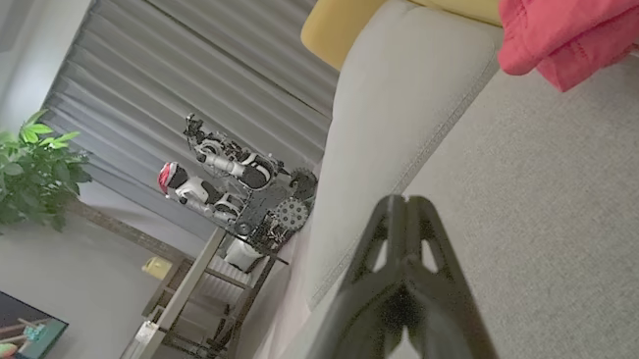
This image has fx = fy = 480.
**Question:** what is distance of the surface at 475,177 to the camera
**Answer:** around 351 millimetres

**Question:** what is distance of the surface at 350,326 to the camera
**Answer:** around 72 millimetres

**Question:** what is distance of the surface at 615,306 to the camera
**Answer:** around 188 millimetres

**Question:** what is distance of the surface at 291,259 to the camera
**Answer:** around 2869 millimetres

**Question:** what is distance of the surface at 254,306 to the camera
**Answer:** around 3052 millimetres

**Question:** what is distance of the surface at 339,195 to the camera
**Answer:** around 872 millimetres

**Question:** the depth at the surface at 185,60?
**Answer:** around 3882 millimetres

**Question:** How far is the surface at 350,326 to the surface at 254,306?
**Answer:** around 3096 millimetres

